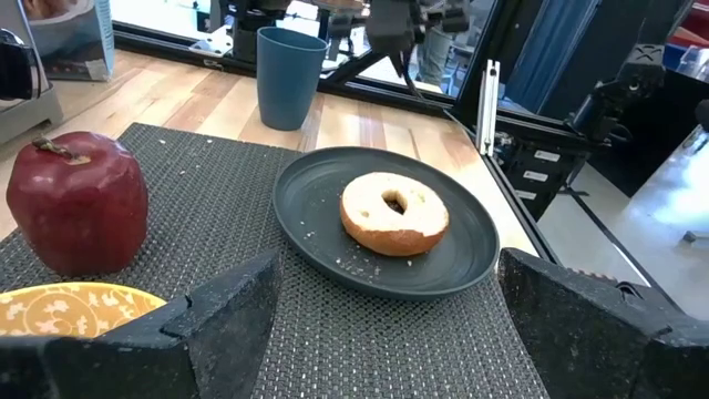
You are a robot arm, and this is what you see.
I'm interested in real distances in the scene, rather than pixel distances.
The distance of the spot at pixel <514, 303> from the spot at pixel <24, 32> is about 399 millimeters.
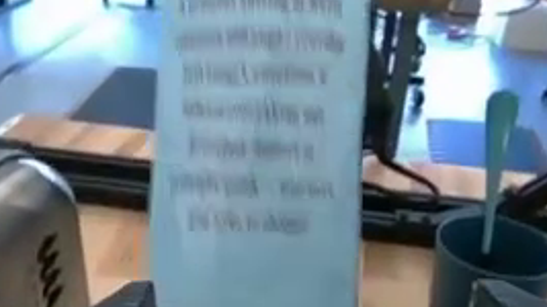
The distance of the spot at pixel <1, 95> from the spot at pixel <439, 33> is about 2845 millimeters.
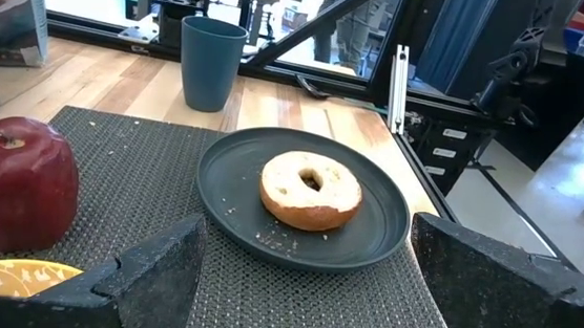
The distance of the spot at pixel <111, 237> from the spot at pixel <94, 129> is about 158 millimeters.
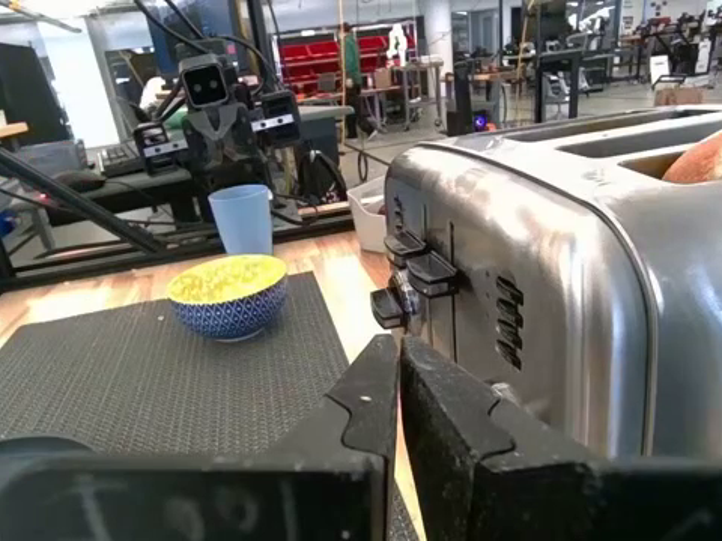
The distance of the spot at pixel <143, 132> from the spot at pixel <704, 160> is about 529 millimeters.
